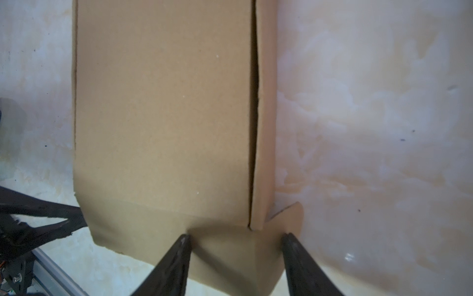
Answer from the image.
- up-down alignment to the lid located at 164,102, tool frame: 66mm up
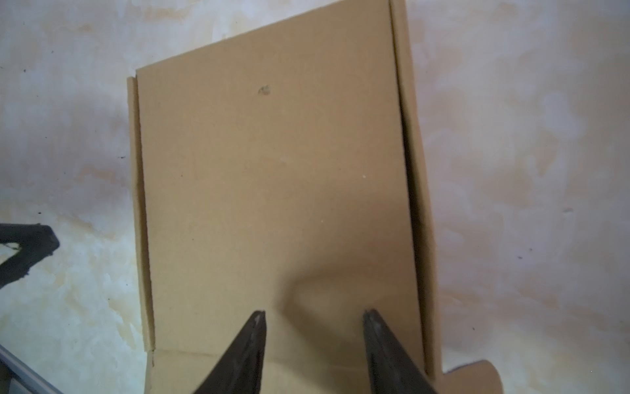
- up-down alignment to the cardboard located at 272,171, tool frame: 50mm up
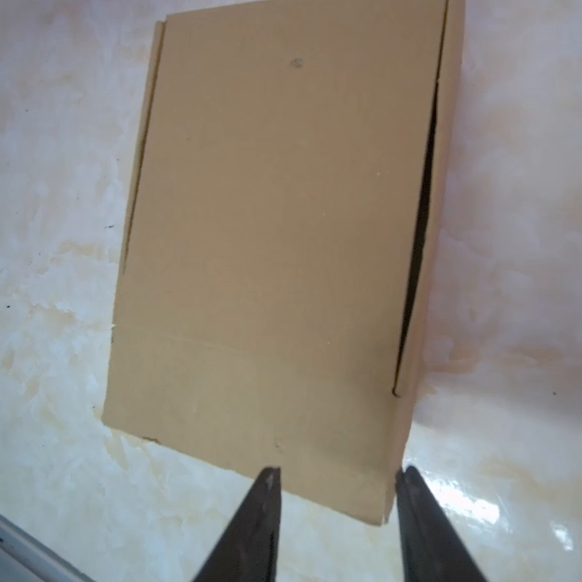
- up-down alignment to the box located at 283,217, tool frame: 44mm up
